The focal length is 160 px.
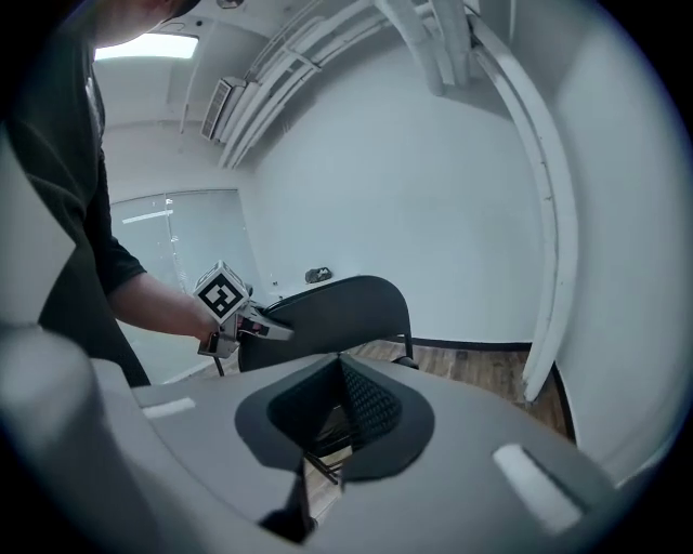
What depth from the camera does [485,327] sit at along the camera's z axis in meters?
1.025

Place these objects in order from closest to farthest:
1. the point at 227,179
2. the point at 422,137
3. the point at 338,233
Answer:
1. the point at 422,137
2. the point at 338,233
3. the point at 227,179

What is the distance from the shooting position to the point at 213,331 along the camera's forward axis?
250mm

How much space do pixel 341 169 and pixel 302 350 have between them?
1.552m

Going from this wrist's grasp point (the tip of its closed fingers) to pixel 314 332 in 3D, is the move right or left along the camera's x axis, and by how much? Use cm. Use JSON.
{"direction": "left", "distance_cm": 5.7}

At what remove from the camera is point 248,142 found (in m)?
1.654

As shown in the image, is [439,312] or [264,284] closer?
[439,312]

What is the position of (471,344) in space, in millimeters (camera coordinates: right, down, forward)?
(1072, 585, 1115)

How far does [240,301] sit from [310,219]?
1.691 m

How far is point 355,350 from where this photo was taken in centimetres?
163.9

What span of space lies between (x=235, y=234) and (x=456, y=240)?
9.173 feet

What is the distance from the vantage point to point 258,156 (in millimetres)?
2093

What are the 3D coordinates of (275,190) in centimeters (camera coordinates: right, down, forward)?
(-93.6, -115.7, 202.3)

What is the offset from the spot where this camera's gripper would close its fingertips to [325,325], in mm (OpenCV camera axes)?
(-34, 58, 246)

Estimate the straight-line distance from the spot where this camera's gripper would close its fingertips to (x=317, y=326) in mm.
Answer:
252

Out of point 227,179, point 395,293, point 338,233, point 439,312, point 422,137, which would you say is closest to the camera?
point 395,293

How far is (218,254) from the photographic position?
2.065 m

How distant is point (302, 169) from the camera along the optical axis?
164.5cm

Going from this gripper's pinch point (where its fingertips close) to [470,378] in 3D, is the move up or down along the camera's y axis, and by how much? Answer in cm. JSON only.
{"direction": "down", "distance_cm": 68.6}

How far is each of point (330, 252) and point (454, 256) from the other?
1.168m

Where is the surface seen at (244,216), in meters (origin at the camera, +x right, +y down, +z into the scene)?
(-1.601, -0.936, 2.331)

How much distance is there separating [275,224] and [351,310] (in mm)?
2239

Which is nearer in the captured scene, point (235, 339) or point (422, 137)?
point (235, 339)

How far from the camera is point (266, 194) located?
2.163 metres

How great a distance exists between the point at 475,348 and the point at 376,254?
1.200 metres

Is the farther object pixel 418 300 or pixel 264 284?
pixel 264 284

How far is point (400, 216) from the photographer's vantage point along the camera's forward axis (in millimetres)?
1219
